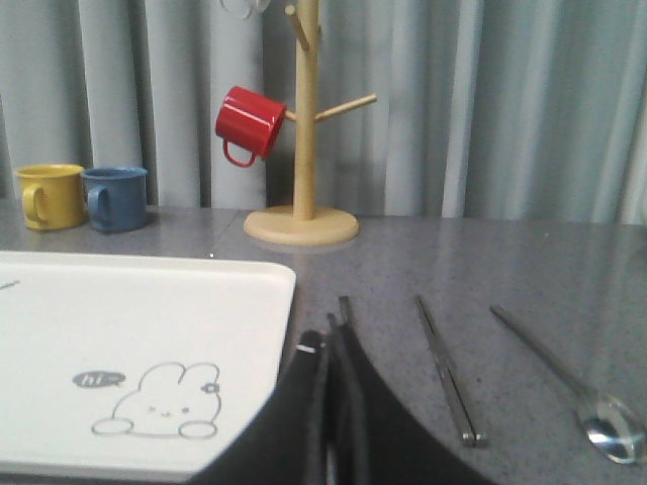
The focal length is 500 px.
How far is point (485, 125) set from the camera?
714mm

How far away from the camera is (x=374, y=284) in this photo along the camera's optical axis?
476 millimetres

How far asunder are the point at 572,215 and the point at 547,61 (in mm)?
227

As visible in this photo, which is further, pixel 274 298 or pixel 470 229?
pixel 470 229

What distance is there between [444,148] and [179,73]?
0.39 metres

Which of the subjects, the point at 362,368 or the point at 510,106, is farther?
the point at 510,106

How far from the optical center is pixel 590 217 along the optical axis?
0.74 metres

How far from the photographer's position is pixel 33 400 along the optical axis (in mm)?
289

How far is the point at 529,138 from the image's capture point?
0.70 metres

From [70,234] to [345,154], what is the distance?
375mm

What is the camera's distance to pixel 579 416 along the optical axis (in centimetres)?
29.2

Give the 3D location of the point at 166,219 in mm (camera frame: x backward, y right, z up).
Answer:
(-668, -206, 15)

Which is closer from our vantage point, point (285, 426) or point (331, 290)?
point (285, 426)

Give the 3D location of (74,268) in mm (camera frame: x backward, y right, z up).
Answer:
(-478, -234, -36)

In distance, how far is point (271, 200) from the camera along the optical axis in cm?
74.4

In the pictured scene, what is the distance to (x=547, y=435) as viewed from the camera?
0.28 metres

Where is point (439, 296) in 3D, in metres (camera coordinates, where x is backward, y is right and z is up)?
(-0.455, 0.109, -0.060)

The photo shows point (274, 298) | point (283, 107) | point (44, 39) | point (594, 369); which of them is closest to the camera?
point (594, 369)

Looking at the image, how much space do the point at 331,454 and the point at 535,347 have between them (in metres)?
0.32

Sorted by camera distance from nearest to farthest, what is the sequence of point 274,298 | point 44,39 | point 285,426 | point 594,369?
point 285,426
point 594,369
point 274,298
point 44,39

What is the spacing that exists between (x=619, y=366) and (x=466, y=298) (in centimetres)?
13.2

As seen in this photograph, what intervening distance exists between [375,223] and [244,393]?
0.42m

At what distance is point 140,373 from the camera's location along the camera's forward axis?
31.8 cm
